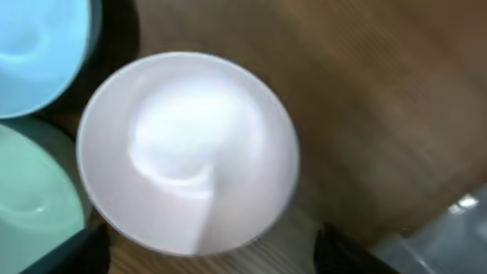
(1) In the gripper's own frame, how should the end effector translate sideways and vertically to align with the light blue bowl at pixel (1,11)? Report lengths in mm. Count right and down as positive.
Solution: -132, -50
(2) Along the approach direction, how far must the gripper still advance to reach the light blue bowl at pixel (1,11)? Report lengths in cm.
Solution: 13.6
